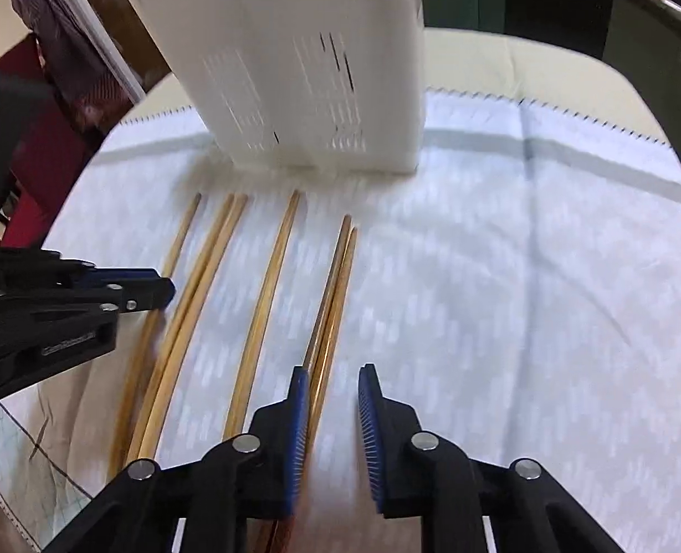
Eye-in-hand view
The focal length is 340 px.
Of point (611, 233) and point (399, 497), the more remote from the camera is point (611, 233).
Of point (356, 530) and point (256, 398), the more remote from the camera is point (256, 398).
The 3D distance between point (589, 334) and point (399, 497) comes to 0.132 metres.
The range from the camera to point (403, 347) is 0.150 metres.
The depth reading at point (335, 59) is 0.133 metres.
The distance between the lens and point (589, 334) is 0.133 metres.
